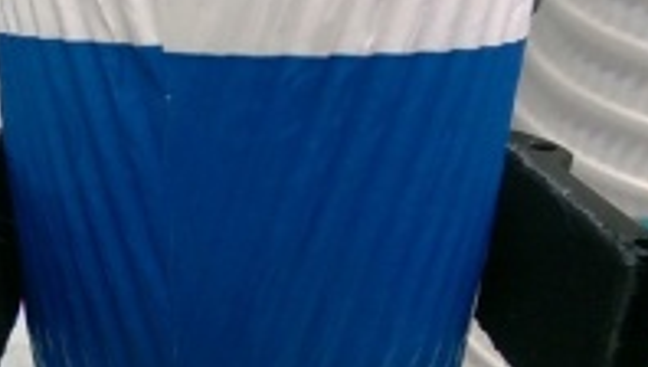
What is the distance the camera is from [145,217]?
0.07 meters

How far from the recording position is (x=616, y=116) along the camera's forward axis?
0.17 meters

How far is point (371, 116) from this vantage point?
2.78 inches

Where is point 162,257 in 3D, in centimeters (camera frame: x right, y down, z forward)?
(-1.6, 0.7, 7.0)

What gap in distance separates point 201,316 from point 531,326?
1.85 inches

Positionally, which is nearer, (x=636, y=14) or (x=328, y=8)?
(x=328, y=8)

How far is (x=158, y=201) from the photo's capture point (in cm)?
6.9

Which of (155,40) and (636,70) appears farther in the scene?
(636,70)

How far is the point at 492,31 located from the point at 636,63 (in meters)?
0.10

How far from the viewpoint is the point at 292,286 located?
73 mm

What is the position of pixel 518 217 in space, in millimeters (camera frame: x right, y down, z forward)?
(25, 5, 101)

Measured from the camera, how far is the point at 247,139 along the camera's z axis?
6.7 cm

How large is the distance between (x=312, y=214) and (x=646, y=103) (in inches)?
4.56

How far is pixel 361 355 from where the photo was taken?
0.08 m

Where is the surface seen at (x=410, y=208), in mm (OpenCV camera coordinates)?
(9, 3, 77)

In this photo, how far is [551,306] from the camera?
0.307ft

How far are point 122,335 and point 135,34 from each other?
1.28 inches

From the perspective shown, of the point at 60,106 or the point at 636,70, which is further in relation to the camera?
the point at 636,70

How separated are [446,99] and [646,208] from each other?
114 mm

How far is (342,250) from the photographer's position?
74 millimetres

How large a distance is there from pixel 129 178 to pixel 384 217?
2.6cm
